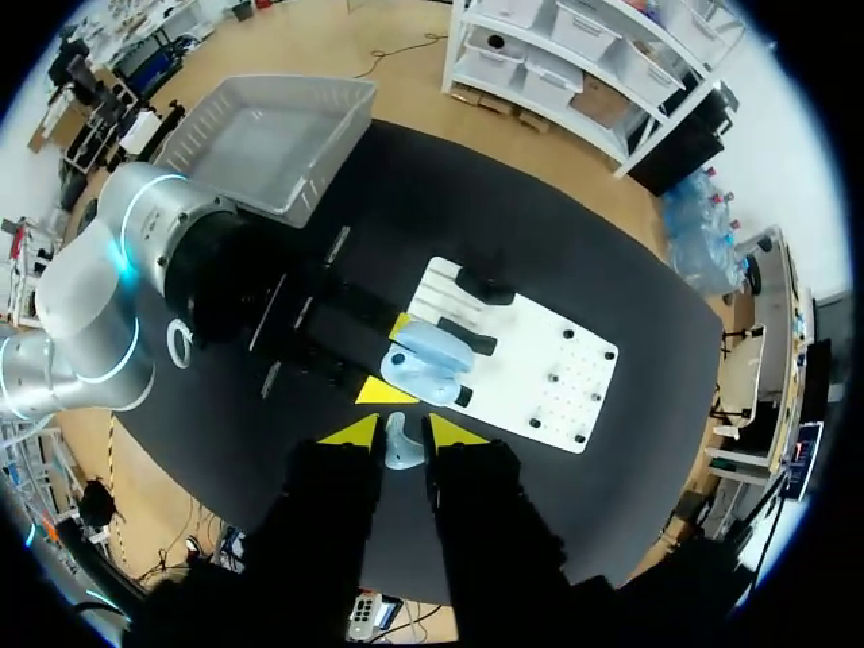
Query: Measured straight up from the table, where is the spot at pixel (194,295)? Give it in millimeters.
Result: Its height is 228mm.
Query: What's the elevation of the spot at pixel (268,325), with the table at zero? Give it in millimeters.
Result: Its height is 161mm.
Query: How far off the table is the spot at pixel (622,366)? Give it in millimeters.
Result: It's 0mm up.
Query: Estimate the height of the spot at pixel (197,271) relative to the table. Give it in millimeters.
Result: It's 229mm up.
